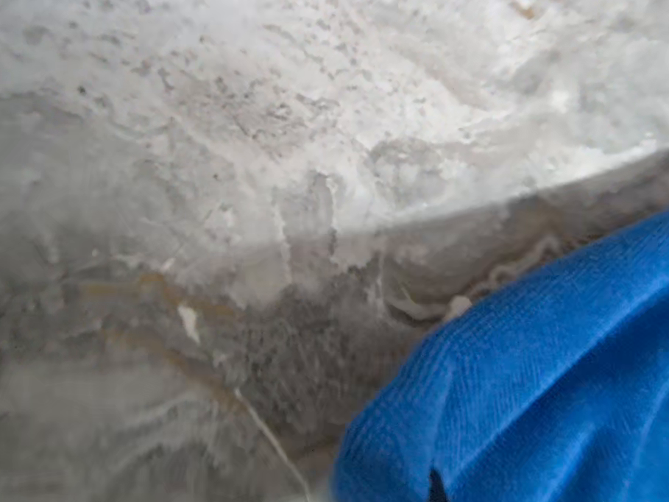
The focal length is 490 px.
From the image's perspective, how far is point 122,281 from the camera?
0.104 meters

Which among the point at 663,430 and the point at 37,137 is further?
the point at 663,430

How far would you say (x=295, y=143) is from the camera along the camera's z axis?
110mm

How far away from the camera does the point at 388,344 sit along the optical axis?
0.390ft

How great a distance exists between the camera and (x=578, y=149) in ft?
0.423

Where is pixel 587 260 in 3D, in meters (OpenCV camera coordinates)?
(0.063, 0.002, 0.116)

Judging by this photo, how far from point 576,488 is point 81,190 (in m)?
0.128

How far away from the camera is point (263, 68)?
10.8 cm

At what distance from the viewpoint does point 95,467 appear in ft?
0.346

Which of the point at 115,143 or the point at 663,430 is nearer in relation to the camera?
the point at 115,143

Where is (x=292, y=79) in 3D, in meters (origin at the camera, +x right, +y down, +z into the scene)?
(-0.009, -0.035, 0.109)

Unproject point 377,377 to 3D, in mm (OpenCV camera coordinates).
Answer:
(11, 28, 119)

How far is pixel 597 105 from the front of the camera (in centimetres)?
13.0

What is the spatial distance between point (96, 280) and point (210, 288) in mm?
20

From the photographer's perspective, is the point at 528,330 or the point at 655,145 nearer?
the point at 528,330

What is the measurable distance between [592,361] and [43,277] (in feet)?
0.401

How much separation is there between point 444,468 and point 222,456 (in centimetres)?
4.7

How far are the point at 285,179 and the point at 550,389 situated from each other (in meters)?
0.078

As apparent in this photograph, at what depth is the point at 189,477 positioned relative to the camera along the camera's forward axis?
110 millimetres

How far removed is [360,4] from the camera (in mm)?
112

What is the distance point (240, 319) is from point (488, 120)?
7.5 centimetres
